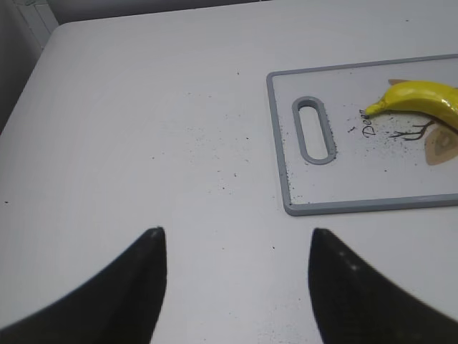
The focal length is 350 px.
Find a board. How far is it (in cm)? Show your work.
Pixel: (335, 193)
Opposite edges: (275, 143), (430, 131)
Apparent size = sqrt((430 - 275)**2 + (143 - 131)**2) = 155 px
True size ~ 17.8 cm
Distance = focal length * true size / apparent size = 350 * 17.8 / 155 = 40.2 cm
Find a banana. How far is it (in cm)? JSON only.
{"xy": [418, 97], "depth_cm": 41.0}
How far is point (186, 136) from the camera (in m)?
0.446
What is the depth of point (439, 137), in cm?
40.5
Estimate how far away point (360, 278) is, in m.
0.093
